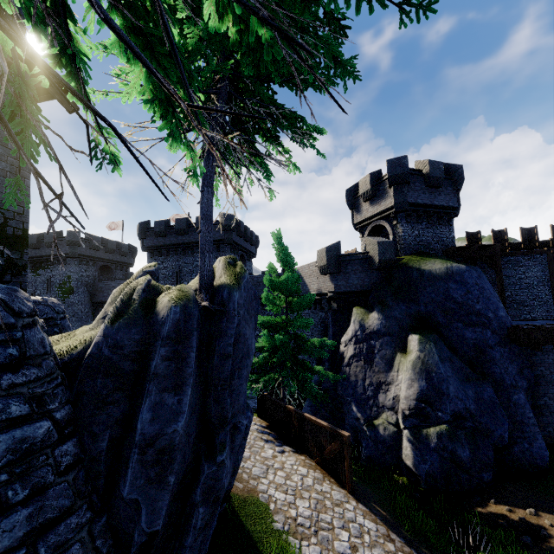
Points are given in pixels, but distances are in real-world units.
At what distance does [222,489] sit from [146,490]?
5.42ft

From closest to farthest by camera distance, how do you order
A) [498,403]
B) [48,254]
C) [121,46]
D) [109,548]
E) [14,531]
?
[121,46]
[14,531]
[109,548]
[498,403]
[48,254]

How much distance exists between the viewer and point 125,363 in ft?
13.1

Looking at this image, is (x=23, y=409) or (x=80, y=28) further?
(x=23, y=409)

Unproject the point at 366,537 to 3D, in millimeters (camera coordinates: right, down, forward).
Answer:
(2595, 7535, 8023)

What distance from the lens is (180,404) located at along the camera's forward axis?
12.4 ft

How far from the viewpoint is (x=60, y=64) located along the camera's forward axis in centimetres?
256

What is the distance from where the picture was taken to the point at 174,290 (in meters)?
4.80

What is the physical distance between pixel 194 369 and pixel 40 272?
41.7m

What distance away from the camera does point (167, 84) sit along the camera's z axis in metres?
1.21

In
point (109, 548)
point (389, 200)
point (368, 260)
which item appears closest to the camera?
point (109, 548)

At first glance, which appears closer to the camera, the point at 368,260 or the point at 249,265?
the point at 368,260

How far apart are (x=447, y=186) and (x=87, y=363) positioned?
78.5ft

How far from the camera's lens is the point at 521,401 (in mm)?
13227

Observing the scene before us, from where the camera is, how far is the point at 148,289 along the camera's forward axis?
16.9 ft

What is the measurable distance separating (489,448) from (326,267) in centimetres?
1212

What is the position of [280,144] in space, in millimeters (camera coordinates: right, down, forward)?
(114, -3875, 8078)

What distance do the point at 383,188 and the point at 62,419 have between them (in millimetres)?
21677

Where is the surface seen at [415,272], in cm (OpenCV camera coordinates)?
(860, -29, 1714)

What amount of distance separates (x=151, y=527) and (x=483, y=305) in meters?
17.7

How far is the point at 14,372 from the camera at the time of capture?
3.13m

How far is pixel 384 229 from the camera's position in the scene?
938 inches

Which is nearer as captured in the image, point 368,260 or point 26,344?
point 26,344
